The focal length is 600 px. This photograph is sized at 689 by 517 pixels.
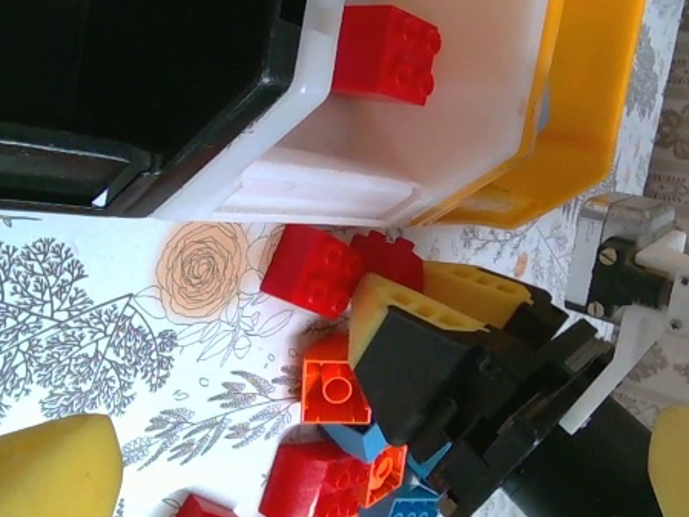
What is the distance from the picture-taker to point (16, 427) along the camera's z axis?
18.7 centimetres

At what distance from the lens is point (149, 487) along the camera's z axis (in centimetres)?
23.2

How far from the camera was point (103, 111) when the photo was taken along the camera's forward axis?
166 millimetres

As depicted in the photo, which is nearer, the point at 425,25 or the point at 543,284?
the point at 425,25

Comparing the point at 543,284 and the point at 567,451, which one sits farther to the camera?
the point at 543,284

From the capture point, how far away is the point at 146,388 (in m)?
0.220

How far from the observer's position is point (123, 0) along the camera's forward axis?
0.517ft

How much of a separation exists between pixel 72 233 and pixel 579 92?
0.851 feet

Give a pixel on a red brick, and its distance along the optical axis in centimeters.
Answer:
(385, 51), 20.9 centimeters

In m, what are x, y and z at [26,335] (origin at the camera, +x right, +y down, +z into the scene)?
(-0.094, 0.022, 0.182)

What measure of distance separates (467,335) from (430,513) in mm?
194

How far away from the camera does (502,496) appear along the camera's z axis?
0.537 metres

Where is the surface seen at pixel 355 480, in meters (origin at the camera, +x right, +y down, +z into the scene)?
(0.006, 0.108, 0.298)

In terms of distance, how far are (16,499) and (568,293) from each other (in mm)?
173

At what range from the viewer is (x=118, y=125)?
161 mm

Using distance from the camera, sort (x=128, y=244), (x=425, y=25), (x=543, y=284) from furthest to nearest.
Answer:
(x=543, y=284) → (x=425, y=25) → (x=128, y=244)

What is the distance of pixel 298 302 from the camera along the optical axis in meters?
0.241

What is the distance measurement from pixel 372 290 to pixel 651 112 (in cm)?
53.1
